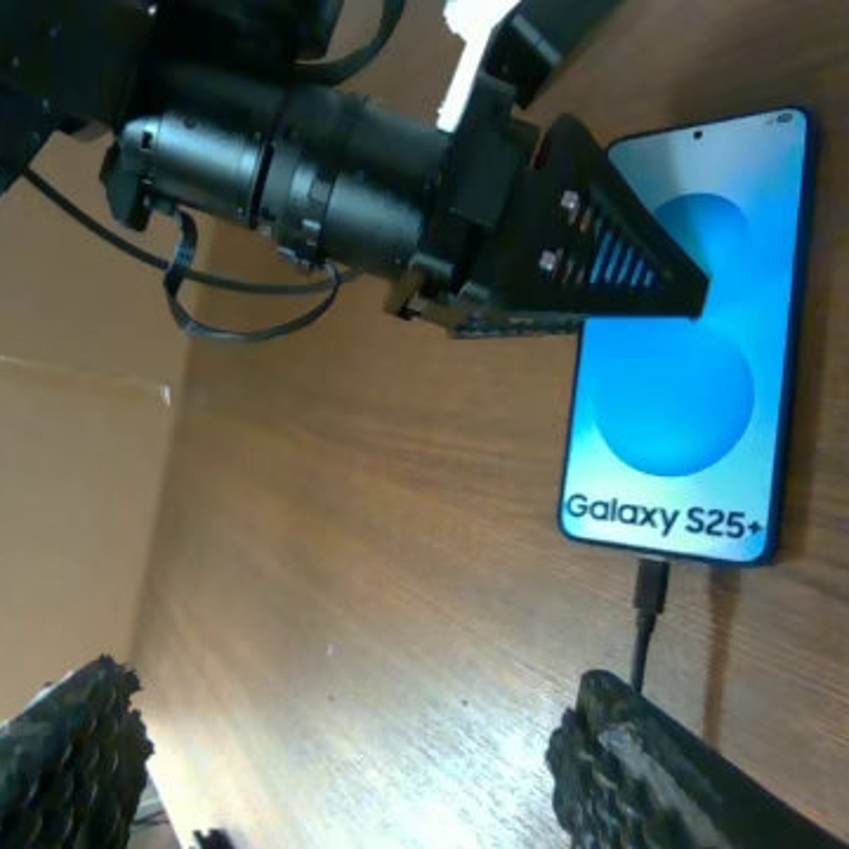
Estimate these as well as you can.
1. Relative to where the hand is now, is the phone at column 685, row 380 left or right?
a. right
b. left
a
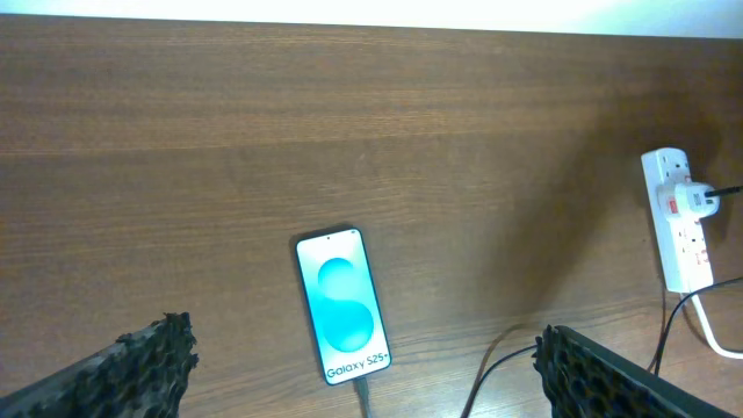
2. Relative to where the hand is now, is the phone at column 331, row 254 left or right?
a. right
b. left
b
